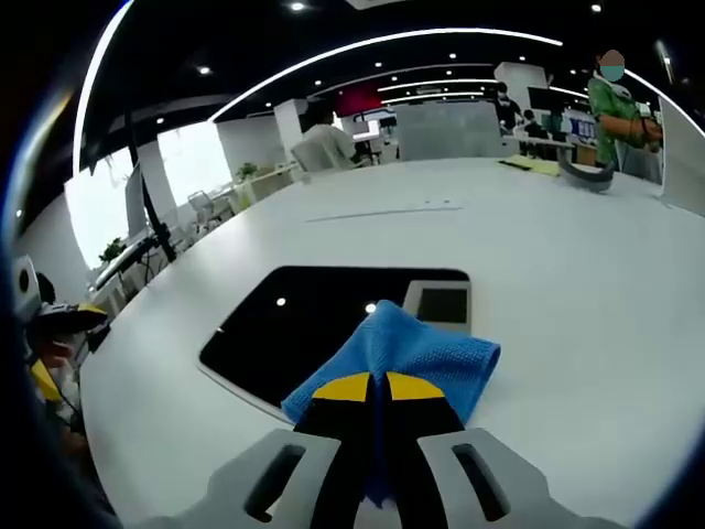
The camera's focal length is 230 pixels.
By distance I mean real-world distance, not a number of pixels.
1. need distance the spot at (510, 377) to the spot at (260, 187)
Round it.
395 cm.
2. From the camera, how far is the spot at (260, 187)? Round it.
335 cm.
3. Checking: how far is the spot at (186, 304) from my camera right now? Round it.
28 cm.
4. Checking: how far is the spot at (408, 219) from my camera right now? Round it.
34 cm.
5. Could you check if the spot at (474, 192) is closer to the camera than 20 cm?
No.
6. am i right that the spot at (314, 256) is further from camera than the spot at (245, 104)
No.
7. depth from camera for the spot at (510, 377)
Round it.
11 cm.
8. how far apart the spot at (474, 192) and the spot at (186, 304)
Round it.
54 cm.
